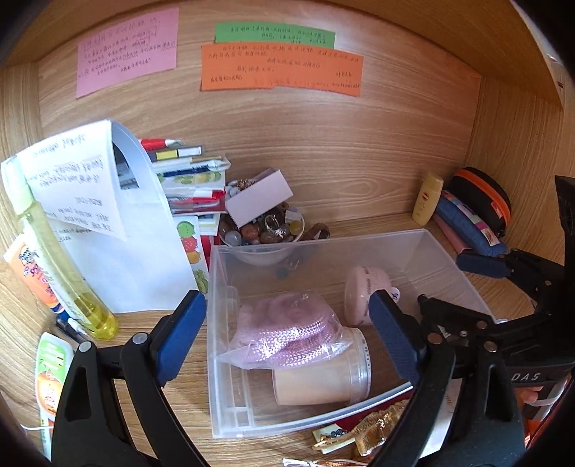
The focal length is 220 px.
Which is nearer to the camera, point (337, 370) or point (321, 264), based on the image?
point (337, 370)

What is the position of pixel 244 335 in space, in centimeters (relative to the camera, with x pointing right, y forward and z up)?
(-2.6, 12.4, -6.3)

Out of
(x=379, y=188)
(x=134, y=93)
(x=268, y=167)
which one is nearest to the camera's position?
(x=134, y=93)

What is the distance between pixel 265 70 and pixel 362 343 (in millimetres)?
289

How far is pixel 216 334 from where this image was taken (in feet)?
0.433

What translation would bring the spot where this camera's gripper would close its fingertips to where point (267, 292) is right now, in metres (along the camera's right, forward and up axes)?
(-0.024, 0.121, -0.035)

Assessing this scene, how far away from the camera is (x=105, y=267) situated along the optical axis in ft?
0.536

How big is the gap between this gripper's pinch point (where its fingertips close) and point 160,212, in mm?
108

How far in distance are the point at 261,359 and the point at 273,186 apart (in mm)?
168

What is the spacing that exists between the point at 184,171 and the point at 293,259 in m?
0.141

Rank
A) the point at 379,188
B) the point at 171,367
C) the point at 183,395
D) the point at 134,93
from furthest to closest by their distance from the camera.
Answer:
the point at 379,188, the point at 134,93, the point at 183,395, the point at 171,367

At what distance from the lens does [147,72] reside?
165 millimetres

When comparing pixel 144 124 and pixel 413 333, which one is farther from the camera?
pixel 144 124

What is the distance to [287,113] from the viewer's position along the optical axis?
9.85 inches

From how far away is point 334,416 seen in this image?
3.62 inches

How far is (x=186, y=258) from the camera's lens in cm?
18.2

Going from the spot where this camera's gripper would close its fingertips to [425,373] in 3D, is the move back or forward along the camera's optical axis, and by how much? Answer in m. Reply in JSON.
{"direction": "back", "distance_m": 0.080}

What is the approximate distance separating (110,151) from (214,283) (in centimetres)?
12.4

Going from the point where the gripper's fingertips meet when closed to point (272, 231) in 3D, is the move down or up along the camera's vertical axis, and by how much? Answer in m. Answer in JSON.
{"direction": "up", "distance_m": 0.036}

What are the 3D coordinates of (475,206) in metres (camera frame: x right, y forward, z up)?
(0.357, 0.303, 0.049)

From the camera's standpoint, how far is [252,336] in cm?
12.3

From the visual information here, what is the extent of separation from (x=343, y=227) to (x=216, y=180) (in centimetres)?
24.6

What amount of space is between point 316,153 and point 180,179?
0.632 ft

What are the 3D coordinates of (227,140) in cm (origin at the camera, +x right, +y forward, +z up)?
(-7.5, 25.2, 11.5)

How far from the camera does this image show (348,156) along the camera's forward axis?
0.308m

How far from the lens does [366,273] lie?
200mm

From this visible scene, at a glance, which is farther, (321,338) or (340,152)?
(340,152)
